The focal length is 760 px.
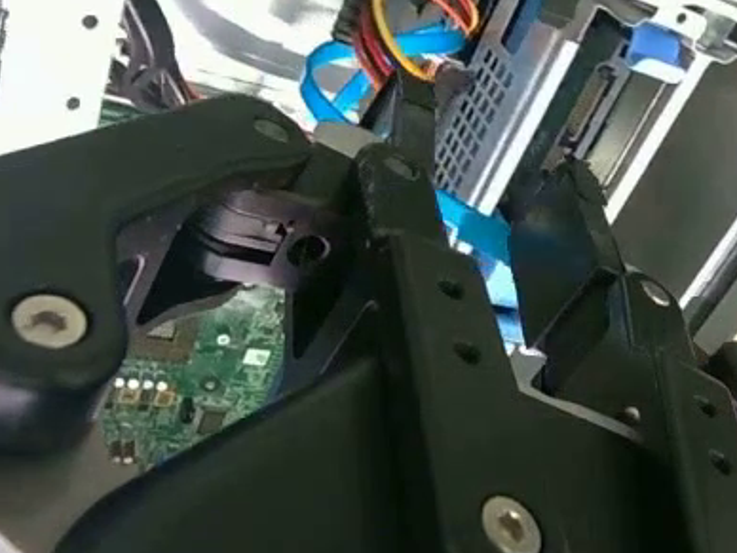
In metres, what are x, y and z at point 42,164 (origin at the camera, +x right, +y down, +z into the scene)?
(-0.035, -0.012, 0.084)

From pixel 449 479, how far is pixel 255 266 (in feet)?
0.183

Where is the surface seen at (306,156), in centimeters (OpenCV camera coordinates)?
(-0.9, -1.8, 11.5)

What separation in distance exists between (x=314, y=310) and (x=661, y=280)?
188 mm

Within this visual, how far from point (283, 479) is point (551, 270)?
0.281 ft

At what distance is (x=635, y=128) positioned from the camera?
0.220 metres

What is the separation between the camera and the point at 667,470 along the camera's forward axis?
3.20 inches

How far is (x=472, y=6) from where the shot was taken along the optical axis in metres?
0.243

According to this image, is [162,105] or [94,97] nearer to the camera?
[94,97]

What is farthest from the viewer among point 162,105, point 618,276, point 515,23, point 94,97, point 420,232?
point 162,105

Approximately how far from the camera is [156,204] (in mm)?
87

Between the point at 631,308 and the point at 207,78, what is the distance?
0.268 metres

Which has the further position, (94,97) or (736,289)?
(736,289)

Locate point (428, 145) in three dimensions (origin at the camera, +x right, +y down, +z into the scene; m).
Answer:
(0.011, -0.023, 0.131)

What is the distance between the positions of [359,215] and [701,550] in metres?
0.061

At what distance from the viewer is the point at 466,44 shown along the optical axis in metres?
0.258

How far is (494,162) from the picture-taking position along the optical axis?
0.231m

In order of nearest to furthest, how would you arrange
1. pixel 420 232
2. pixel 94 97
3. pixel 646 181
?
pixel 420 232 < pixel 94 97 < pixel 646 181

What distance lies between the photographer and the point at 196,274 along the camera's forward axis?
0.110 meters

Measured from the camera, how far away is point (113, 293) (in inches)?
2.89

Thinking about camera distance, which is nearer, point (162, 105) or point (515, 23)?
point (515, 23)

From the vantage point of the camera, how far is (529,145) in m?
0.224
